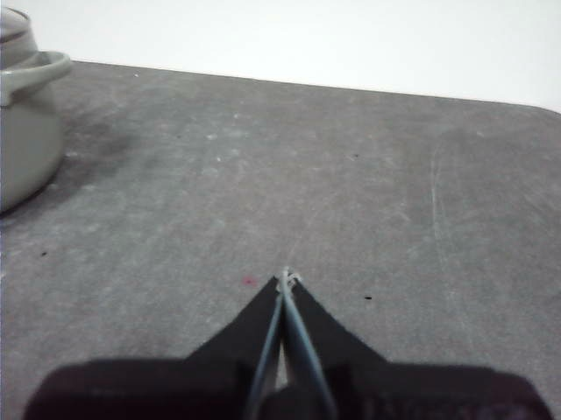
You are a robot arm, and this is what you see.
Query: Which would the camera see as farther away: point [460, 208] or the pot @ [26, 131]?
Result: point [460, 208]
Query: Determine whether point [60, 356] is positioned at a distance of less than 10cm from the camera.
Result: no
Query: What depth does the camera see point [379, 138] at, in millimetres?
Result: approximately 532mm
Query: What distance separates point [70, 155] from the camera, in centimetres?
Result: approximately 43.2cm
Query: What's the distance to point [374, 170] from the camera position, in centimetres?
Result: approximately 45.5cm
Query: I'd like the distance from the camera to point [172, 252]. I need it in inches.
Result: approximately 12.3in
